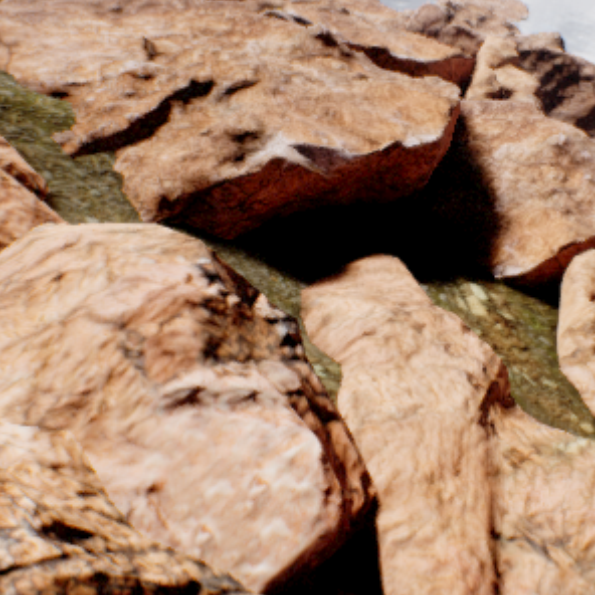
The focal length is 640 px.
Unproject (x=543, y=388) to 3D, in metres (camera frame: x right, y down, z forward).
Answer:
(15.24, 5.65, 38.44)

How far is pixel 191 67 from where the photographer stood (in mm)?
48428

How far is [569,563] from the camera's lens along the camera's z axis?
24513mm

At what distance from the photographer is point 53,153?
3985 cm

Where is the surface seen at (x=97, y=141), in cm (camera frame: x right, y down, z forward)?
(-1186, -974, 4159)

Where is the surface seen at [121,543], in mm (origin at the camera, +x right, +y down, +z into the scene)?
(-4239, 6142, 18433)

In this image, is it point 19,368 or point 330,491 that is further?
point 19,368

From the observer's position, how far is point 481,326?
4253 centimetres

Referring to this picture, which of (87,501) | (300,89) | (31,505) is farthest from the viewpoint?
(300,89)

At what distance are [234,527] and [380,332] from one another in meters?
14.2

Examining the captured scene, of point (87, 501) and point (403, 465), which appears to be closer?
point (87, 501)

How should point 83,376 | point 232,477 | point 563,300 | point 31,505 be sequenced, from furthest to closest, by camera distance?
point 563,300 → point 83,376 → point 232,477 → point 31,505

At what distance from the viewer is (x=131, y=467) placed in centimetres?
2172

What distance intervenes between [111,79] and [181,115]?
5.75 metres

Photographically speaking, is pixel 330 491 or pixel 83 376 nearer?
pixel 330 491

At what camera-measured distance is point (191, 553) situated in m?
20.8

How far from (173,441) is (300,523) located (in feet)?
15.8

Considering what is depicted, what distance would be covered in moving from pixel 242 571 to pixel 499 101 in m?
62.5

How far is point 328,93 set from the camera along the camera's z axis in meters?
51.9

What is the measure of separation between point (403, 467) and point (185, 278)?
1122cm

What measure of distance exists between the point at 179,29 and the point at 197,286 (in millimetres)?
44282

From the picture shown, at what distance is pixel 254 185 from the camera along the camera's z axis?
39.0 m

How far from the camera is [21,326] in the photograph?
25.2 meters
